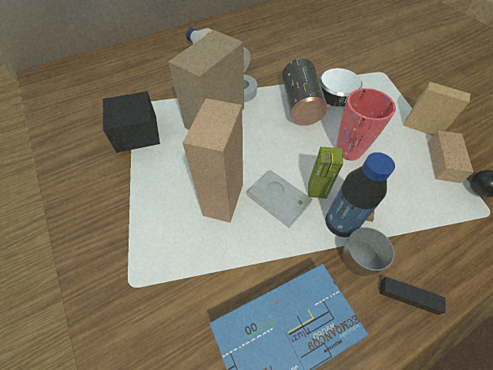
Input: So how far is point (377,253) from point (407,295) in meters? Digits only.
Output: 0.06
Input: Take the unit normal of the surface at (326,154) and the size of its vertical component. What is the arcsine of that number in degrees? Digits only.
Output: 90
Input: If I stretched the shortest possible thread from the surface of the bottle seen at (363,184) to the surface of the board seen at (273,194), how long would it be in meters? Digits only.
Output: 0.03
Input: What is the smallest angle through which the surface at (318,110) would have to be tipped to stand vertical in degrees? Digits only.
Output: 0
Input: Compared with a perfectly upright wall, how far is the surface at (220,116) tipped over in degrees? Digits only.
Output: 90
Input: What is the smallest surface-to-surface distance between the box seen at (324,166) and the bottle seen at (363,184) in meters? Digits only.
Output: 0.02
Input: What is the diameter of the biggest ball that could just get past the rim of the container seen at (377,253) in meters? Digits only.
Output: 0.05
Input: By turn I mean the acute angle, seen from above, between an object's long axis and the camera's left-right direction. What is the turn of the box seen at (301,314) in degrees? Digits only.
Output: 26
